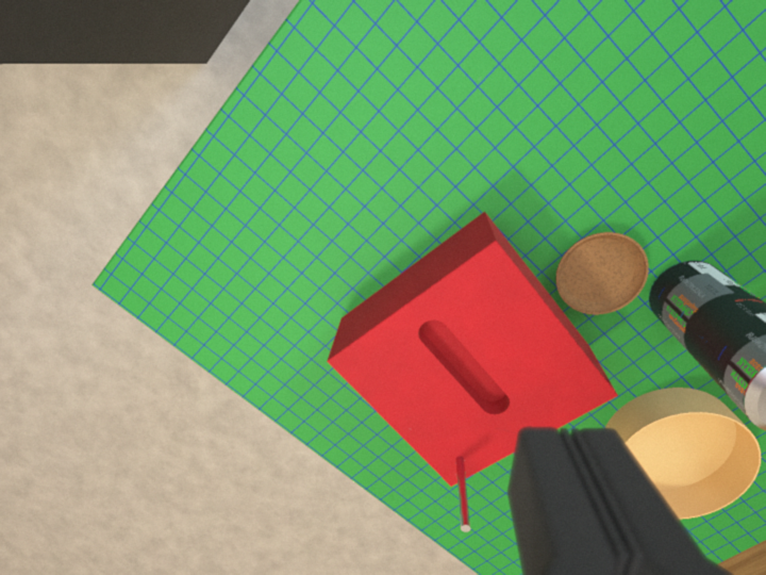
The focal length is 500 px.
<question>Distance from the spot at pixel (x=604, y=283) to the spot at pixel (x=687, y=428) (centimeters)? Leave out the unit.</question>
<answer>15.9</answer>
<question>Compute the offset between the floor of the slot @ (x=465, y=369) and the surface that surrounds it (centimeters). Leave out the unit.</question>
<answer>1.5</answer>
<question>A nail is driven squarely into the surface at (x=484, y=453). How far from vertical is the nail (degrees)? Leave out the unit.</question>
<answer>0</answer>
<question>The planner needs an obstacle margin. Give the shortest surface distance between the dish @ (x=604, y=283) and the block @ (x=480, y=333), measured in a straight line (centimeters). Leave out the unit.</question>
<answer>0.6</answer>
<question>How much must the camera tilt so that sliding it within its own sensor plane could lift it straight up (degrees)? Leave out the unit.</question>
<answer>66</answer>
